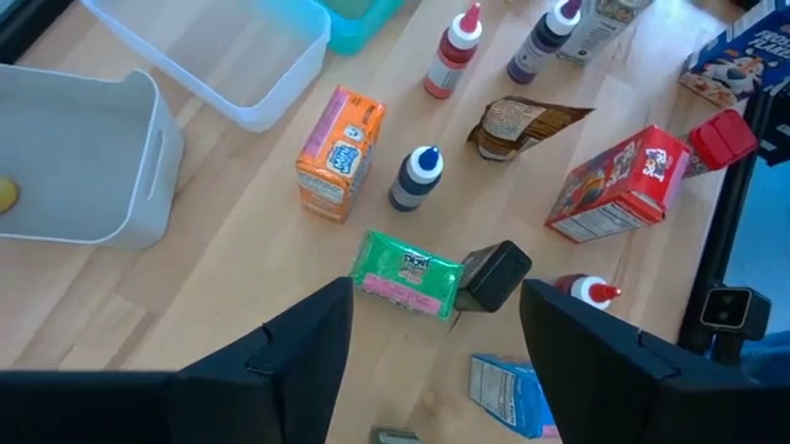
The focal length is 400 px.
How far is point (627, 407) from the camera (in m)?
0.063
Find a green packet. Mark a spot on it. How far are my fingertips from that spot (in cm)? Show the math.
Where the fingertips would meet: pixel (435, 295), depth ≈ 11.0 cm
Green packet: pixel (399, 273), depth ≈ 26.4 cm
Forward = object depth − fingertip depth = 26.4 − 11.0 = 15.4 cm
Right of the fingertips ≈ -1.0 cm
Down from the fingertips ≈ 1.2 cm
Distance = √(forward² + right² + down²) = √(15.4² + (-1.0)² + 1.2²) = 15.5 cm
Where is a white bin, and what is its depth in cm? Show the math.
Position in the image: (91, 146)
Edge pixels: (85, 242), (93, 79)
Apparent size = √((93 − 85)² + (242 − 79)²) = 163 px
Physical size ≈ 13.9 cm
Depth = focal length × physical size / apparent size = 400 × 13.9 / 163 = 34.1 cm
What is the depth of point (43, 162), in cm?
35.3
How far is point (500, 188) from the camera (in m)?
0.428
